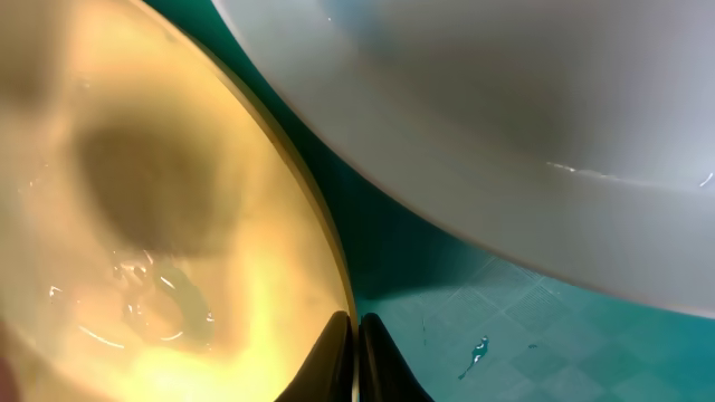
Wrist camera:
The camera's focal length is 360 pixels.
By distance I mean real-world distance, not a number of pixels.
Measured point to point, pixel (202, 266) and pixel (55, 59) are 0.070 m apart.
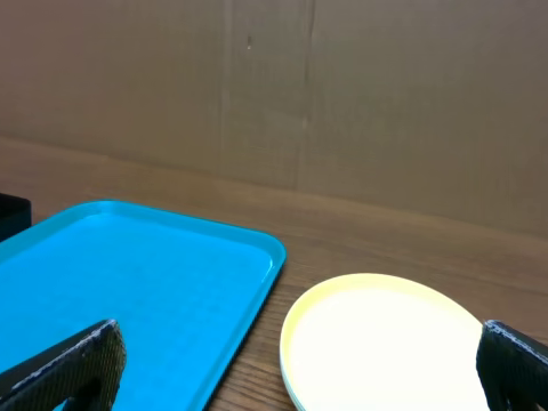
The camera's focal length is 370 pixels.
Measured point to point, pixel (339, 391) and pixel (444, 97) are 0.436 m apart.
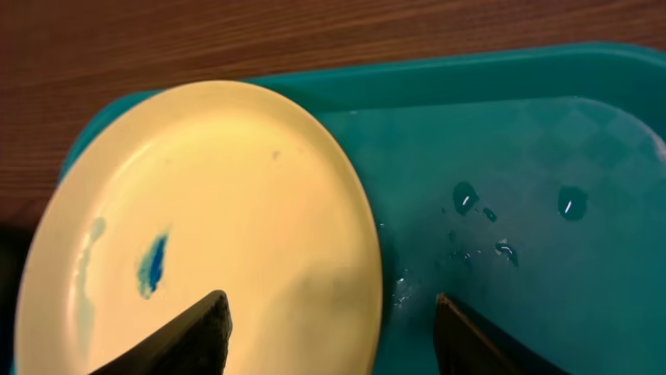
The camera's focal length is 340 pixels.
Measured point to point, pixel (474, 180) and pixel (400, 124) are 0.040 m apart.
